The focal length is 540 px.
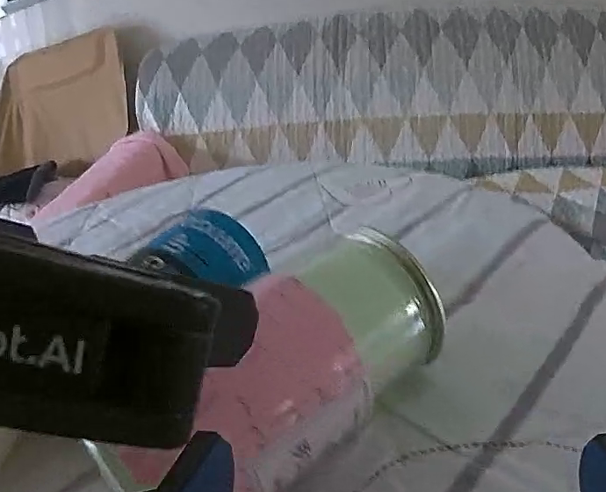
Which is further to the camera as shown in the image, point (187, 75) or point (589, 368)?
point (187, 75)

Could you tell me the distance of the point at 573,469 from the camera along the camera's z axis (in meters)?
0.161

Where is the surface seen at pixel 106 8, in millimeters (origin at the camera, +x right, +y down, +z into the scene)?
(-616, -717, 1456)

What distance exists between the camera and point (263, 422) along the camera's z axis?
0.157m

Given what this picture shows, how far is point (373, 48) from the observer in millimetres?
1290

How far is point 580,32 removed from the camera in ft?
3.953

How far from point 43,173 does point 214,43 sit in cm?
59.0

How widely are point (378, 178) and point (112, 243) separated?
0.707 ft

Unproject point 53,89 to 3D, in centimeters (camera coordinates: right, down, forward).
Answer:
(-77.9, -48.5, 149.1)

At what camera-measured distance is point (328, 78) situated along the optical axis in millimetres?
1307

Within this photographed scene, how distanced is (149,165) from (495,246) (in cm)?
111.2

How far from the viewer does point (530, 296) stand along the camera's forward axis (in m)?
0.255

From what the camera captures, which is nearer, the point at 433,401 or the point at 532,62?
the point at 433,401

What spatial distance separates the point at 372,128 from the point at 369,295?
1.171m

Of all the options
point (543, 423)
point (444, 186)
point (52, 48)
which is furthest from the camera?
point (52, 48)

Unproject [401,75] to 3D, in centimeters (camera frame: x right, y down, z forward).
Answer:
(23.1, -42.3, 127.9)

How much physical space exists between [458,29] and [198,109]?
69.1cm

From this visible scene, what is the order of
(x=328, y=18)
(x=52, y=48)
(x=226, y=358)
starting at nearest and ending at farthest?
1. (x=226, y=358)
2. (x=328, y=18)
3. (x=52, y=48)

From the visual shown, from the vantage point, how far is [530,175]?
4.095 feet

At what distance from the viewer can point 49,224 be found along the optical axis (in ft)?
1.580

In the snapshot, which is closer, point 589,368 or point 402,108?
point 589,368

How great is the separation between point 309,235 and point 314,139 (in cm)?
101.2

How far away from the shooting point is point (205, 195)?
0.461m
